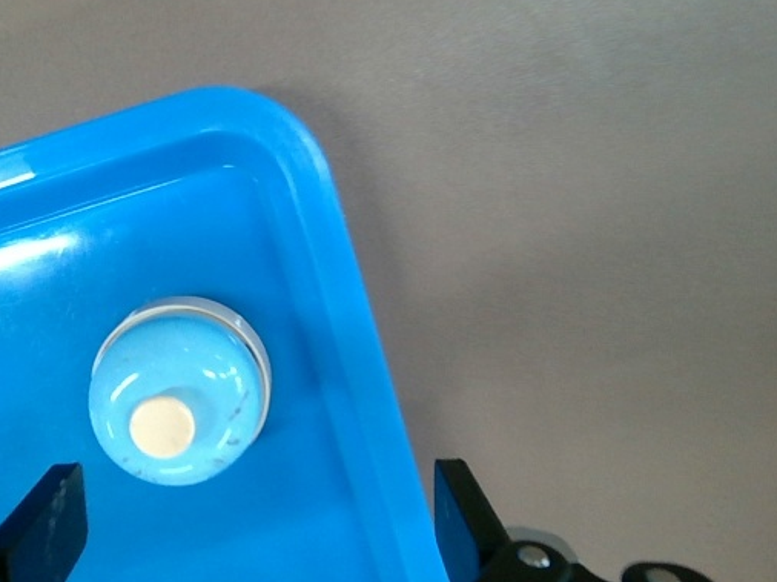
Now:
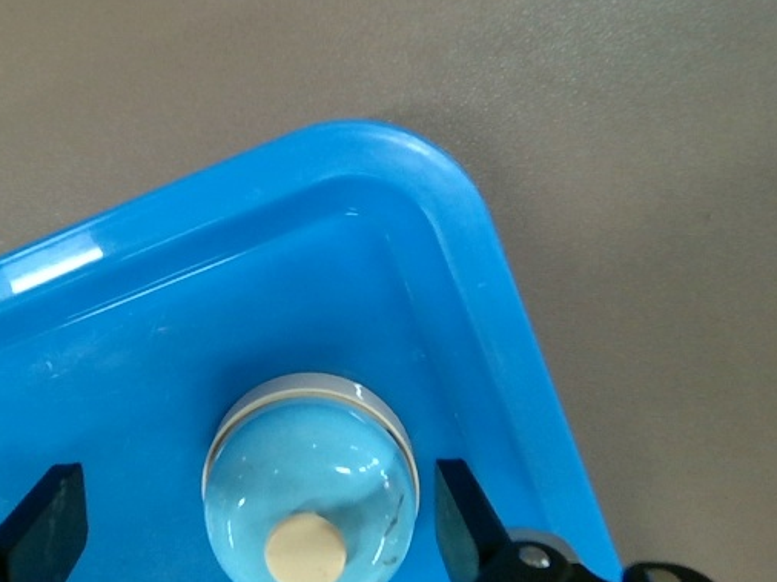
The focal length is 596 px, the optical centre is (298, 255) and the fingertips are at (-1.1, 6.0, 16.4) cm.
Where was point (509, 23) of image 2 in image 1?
[373, 23]
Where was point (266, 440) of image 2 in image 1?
[145, 341]
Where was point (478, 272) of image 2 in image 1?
[322, 224]
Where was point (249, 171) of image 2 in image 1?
[145, 119]
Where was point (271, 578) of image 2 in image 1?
[133, 444]
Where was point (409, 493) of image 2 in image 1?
[256, 393]
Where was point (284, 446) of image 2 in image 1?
[160, 347]
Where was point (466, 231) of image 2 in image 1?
[314, 188]
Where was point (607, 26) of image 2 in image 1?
[452, 35]
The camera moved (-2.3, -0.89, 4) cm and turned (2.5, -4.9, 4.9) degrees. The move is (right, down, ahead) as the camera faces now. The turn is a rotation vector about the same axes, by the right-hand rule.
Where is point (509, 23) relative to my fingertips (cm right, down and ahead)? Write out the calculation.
In image 1: (373, 23)
Lens distortion: small
Corrected for the turn = (373, 23) rotated by (-2.5, 4.9, -4.9) degrees = (405, 42)
Parallax in x = 405 - 509 = -104 px
Pixels from centre = 405 - 298 = 107 px
Depth = (focal length · move right - pixels from centre · move ahead) / parallax = (596 · (-2.3) - 107 · 4) / (-104) = (-1370.8 - 428) / (-104) = -1798.8 / (-104) = 17.3 cm
Right of the camera = (x - centre x) · depth / focal length = (509 - 298) · 17.3 / 596 = 6.1 cm
Down from the camera = (y - centre y) · depth / focal length = (23 - 255) · 17.3 / 596 = -6.7 cm
From the fingertips = (right, down, depth) - fingertips = (6.1, -6.7, 17.3) - (-1.1, 6.0, 16.4) = (7.2, -12.7, 0.9) cm
Between the fingers? no
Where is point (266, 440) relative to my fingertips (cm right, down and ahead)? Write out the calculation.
In image 1: (145, 341)
Lens distortion: small
Corrected for the turn = (145, 341) rotated by (-2.5, 4.9, -4.9) degrees = (206, 376)
Parallax in y = 376 - 440 = -64 px
Pixels from centre = 376 - 255 = 121 px
Depth = (focal length · move down - pixels from centre · move ahead) / parallax = (596 · (-0.89) - 121 · 4) / (-64) = (-530.44 - 484) / (-64) = -1014.44 / (-64) = 15.9 cm
Right of the camera = (x - centre x) · depth / focal length = (266 - 298) · 15.9 / 596 = -0.9 cm
Down from the camera = (y - centre y) · depth / focal length = (440 - 255) · 15.9 / 596 = 4.9 cm
From the fingertips = (right, down, depth) - fingertips = (-0.9, 4.9, 15.9) - (-1.1, 6.0, 16.4) = (0.2, -1.1, -0.5) cm
Between the fingers? maybe
